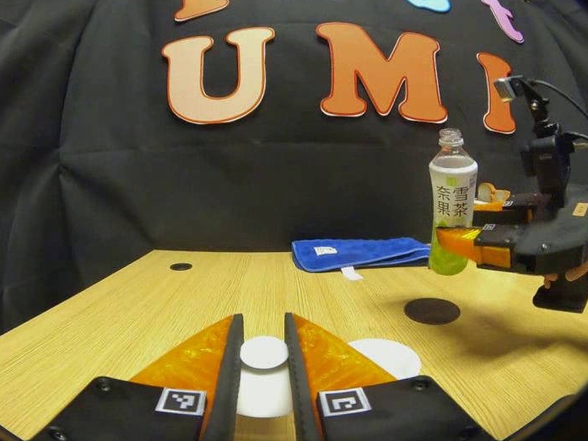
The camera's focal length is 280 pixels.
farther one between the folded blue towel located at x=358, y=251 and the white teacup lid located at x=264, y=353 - The folded blue towel
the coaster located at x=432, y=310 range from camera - 0.388 m
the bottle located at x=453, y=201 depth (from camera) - 0.304 m
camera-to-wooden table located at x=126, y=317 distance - 0.338 m
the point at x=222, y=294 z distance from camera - 0.482 m
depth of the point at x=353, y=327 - 0.368 m
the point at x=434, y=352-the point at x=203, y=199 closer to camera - The point at x=434, y=352
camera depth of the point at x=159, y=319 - 0.356 m
